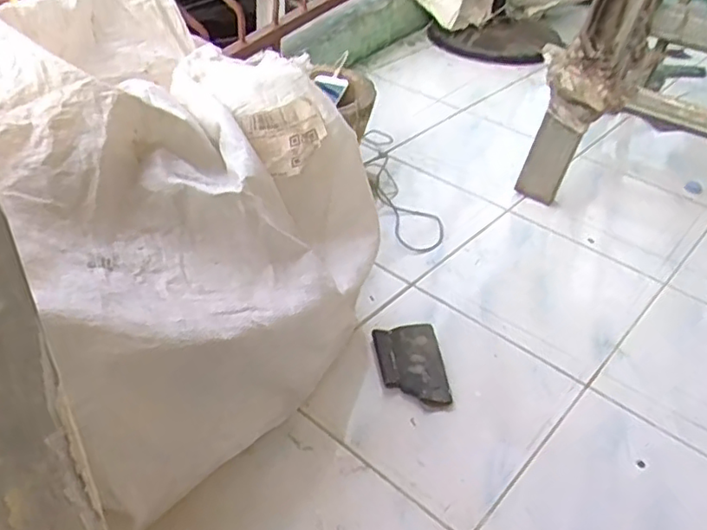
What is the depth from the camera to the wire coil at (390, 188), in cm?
123.7
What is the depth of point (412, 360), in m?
0.88
